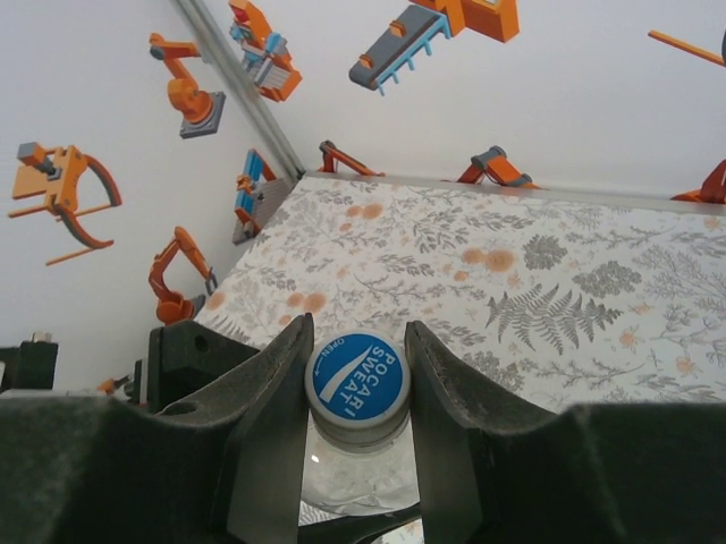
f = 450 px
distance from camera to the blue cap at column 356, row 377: 12.1 centimetres
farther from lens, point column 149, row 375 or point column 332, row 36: point column 332, row 36
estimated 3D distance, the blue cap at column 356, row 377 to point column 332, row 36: 68.9 centimetres
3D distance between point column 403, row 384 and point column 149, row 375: 10.5 centimetres
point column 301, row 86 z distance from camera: 80.7 centimetres
